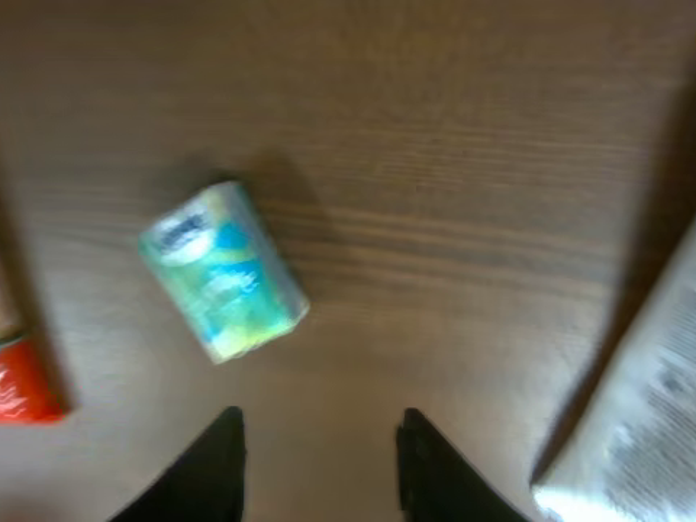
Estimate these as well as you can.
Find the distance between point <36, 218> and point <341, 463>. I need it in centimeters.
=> 22.3 cm
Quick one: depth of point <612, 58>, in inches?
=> 7.3 in
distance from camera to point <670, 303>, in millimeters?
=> 202 mm
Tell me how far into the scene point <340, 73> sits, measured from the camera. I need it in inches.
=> 7.9 in
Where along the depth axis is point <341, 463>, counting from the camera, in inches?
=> 10.9 in
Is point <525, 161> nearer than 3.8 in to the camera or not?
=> no
